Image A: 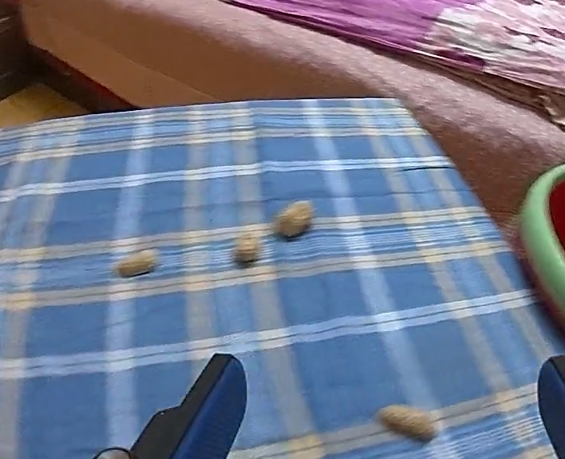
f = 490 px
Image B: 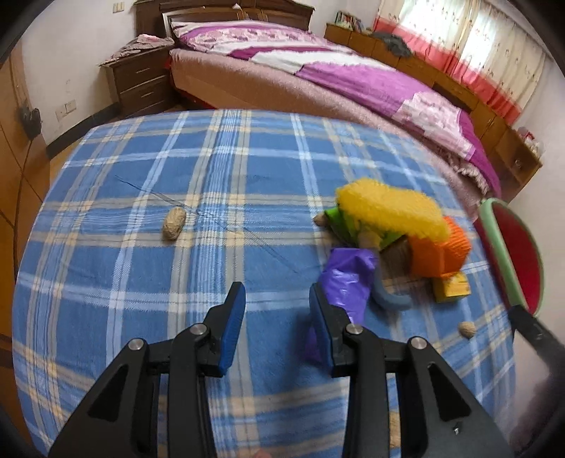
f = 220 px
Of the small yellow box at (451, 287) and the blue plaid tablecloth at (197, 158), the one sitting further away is the blue plaid tablecloth.
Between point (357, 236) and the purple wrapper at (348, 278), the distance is 42 mm.
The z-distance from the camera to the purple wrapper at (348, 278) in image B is 125 mm.
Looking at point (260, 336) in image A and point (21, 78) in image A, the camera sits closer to point (260, 336) in image A.
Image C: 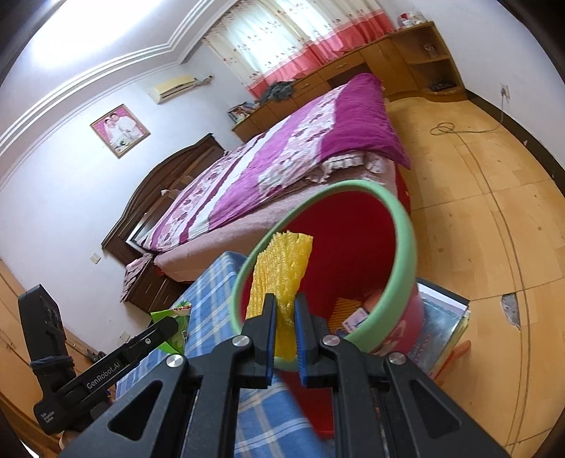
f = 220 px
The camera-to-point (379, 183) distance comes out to 505 mm.
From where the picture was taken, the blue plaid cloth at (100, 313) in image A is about 268 mm away.
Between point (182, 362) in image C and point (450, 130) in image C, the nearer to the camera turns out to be point (182, 362) in image C.
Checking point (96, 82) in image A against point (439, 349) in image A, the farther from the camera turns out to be point (96, 82) in image A.
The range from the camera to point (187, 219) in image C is 1579 mm.
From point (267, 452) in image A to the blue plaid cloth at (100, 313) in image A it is 124 mm.
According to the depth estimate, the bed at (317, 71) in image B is 670 mm from the camera.
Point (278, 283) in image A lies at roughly 291 mm from the camera.
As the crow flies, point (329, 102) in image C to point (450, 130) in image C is 897 mm.
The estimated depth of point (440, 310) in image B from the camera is 147 mm.
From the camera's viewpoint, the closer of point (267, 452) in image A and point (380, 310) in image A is point (267, 452) in image A.
